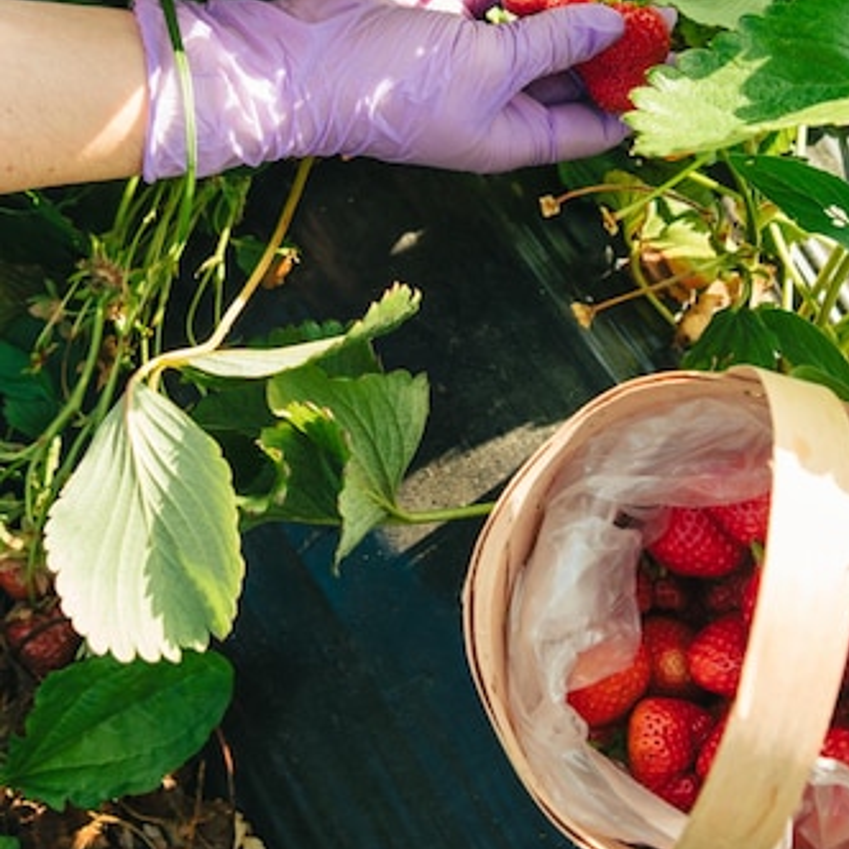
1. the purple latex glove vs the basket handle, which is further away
The purple latex glove.
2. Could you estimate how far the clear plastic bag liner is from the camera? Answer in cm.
90.4 centimetres.
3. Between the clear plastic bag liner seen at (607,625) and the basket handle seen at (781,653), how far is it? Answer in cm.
18.2 centimetres.
